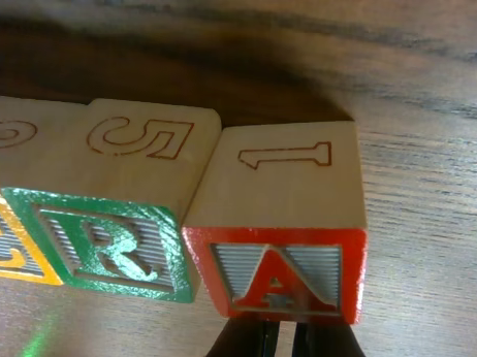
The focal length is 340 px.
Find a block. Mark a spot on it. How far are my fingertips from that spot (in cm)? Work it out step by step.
Where the fingertips would meet: pixel (265, 307), depth ≈ 9.5 cm
Block: pixel (275, 226), depth ≈ 5.3 cm
Forward = object depth − fingertip depth = 5.3 − 9.5 = -4.2 cm
Right of the fingertips ≈ 0.2 cm
Down from the fingertips ≈ -2.8 cm
Total distance = √(forward² + right² + down²) = √((-4.2)² + 0.2² + (-2.8)²) = 5.1 cm
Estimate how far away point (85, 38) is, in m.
0.068
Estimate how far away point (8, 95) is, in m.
0.079
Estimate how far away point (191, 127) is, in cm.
6.9
